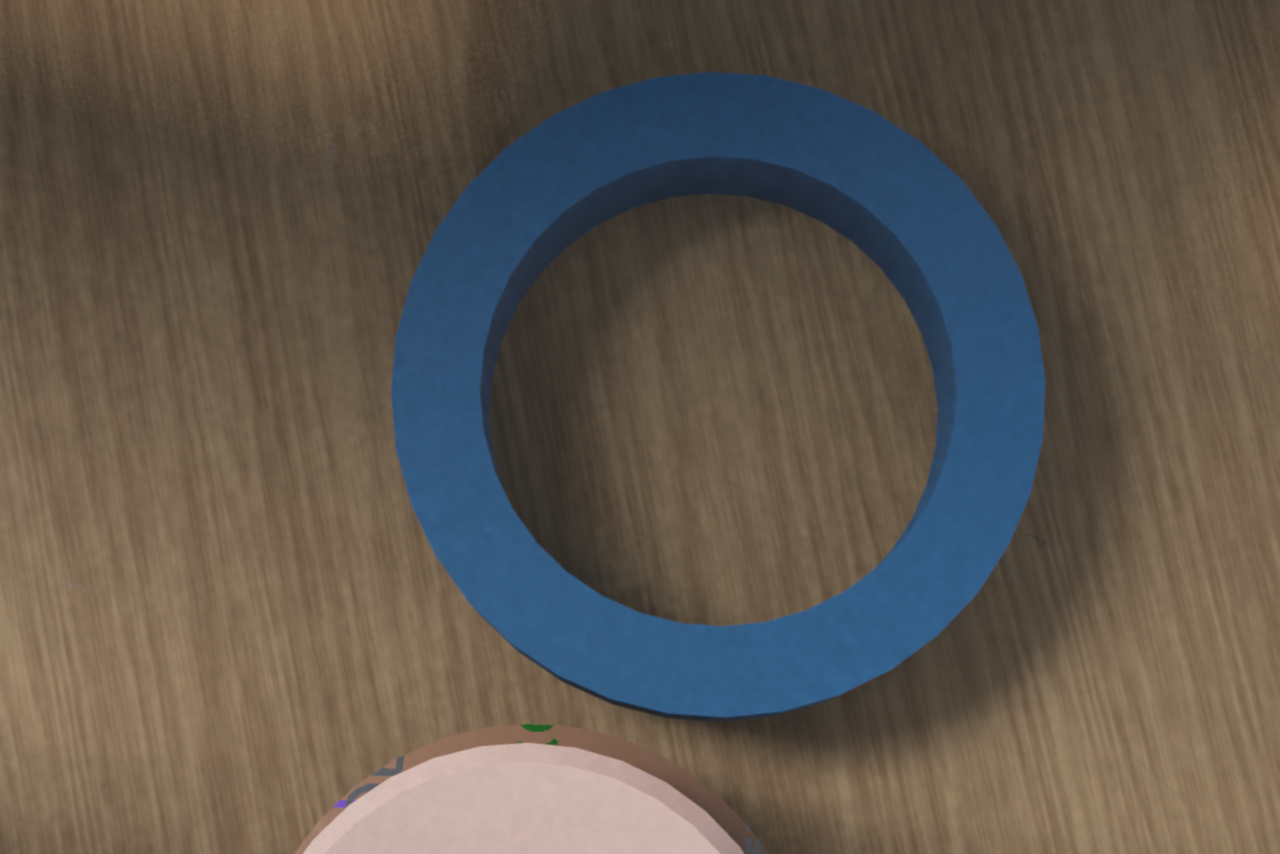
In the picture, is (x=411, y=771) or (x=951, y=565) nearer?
(x=411, y=771)

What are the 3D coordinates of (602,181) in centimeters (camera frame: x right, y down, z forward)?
(-0.6, -4.0, 37.9)

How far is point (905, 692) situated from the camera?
0.391 metres

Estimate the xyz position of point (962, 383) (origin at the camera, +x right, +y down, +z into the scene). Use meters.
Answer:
(0.051, -0.007, 0.374)

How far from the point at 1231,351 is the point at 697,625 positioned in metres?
0.106

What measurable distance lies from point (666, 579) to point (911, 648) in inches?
1.85

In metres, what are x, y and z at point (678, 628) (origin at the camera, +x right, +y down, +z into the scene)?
(0.006, 0.032, 0.368)

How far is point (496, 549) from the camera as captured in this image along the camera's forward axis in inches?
14.57

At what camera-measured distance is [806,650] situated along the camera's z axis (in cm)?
36.8

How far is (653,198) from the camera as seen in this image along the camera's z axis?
401 mm

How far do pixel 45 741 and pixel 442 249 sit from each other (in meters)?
0.105

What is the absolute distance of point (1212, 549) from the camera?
15.53 inches

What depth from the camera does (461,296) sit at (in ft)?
1.235

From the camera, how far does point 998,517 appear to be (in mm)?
371

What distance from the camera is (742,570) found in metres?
0.394

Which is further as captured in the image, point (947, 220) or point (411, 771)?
point (947, 220)

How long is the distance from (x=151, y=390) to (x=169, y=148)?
0.042 metres

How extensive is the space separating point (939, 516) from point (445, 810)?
0.144 m

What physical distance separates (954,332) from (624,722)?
0.084 m

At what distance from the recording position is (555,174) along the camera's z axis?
379 millimetres
